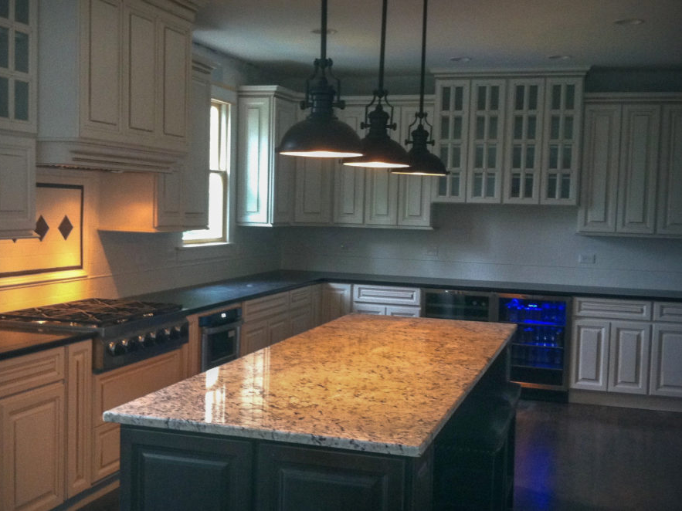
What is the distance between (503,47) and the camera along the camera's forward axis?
5624mm

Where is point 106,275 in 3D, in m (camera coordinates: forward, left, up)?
(4.83, 1.47, -0.13)

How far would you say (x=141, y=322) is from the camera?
404 centimetres

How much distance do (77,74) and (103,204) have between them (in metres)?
1.14

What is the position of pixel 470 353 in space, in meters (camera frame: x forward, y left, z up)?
(3.39, -0.56, -0.42)

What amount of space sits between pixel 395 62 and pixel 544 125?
1.32 metres

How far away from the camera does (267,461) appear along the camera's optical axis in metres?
2.20

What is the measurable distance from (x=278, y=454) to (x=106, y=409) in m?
1.96

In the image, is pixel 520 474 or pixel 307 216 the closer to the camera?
pixel 520 474

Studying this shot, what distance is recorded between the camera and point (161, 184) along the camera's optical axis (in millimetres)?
4721

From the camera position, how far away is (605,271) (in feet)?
21.8

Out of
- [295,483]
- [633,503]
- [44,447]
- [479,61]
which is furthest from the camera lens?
[479,61]

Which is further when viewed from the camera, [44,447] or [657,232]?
[657,232]

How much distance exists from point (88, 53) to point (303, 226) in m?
3.53

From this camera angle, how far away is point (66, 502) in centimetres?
372

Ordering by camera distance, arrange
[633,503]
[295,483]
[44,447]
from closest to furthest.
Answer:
[295,483] → [44,447] → [633,503]

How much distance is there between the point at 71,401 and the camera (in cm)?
363

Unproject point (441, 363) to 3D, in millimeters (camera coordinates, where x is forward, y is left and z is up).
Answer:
(3146, -405, -435)

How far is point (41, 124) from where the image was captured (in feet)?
12.3

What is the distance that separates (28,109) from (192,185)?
5.20ft

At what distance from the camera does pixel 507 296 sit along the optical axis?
20.8ft

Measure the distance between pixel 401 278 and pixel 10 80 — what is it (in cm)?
414

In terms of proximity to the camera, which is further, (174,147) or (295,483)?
(174,147)
